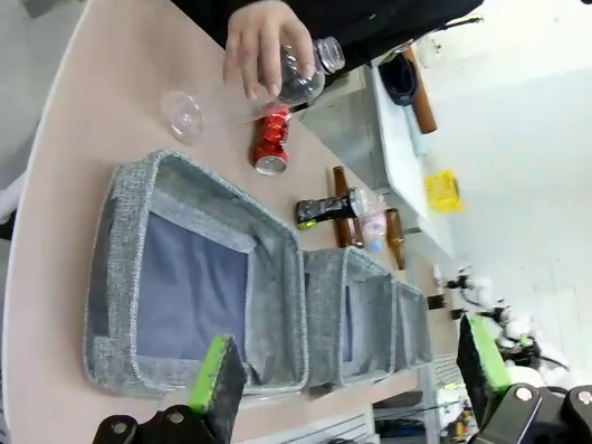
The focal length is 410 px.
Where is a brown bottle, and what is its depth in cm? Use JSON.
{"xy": [395, 239], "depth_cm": 124.1}
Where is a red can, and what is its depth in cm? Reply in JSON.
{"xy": [269, 151], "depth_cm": 63.2}
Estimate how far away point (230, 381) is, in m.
0.123
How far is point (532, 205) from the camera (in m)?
3.522
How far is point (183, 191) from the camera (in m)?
0.444
